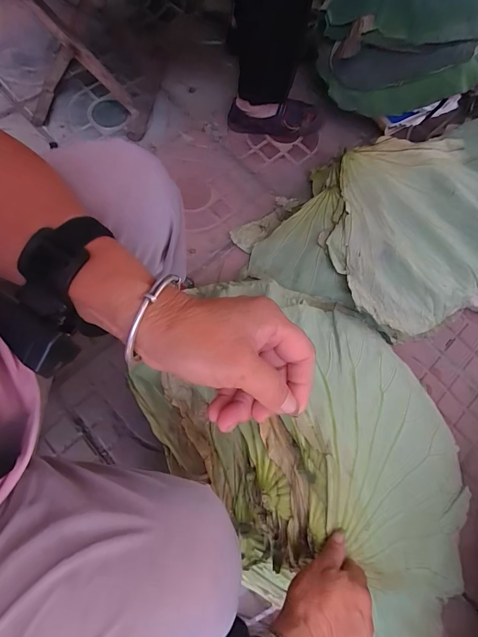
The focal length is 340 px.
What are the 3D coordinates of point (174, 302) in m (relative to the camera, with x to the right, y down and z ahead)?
(-0.041, -0.011, 0.212)

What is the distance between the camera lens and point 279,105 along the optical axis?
751 millimetres

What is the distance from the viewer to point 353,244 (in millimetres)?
678

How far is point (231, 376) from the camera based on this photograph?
0.201 meters

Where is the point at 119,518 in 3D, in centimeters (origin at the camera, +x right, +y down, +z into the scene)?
(-8.3, 13.8, 24.4)

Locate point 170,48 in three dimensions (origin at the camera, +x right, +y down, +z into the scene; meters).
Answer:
(-0.195, -0.769, 0.907)

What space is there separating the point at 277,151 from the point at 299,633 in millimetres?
877

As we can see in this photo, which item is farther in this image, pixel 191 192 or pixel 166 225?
pixel 191 192

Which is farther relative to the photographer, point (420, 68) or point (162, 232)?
point (420, 68)

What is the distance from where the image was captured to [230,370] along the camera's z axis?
0.199 m

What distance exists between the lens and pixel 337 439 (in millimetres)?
476

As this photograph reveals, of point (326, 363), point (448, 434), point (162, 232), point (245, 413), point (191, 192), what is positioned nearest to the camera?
point (245, 413)

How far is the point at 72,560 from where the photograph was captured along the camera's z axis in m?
0.227

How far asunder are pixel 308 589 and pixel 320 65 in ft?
3.397

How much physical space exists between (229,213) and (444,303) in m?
0.497

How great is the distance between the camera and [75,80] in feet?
2.790

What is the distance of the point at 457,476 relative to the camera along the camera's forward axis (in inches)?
24.20

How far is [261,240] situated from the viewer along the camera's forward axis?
75.2cm

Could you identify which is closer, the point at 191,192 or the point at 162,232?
the point at 162,232

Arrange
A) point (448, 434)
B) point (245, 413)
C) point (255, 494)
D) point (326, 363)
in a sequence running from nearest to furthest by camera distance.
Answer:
point (245, 413)
point (255, 494)
point (326, 363)
point (448, 434)

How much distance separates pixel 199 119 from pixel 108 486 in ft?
2.908

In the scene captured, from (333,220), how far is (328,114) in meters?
0.338

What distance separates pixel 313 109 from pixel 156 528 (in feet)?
3.091
